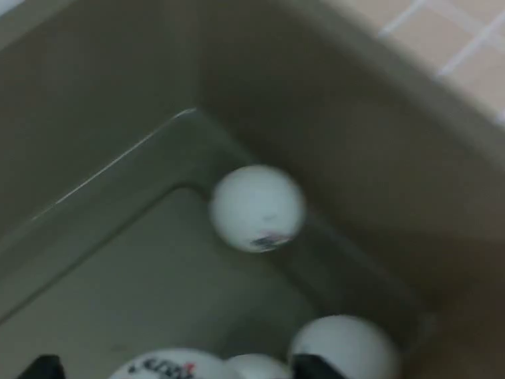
**How much is the width of the ball seen at (x=258, y=209)?**
4.2 cm

**What distance separates the ball seen at (x=258, y=209) from the camera?**
It's about 25.9 cm away.

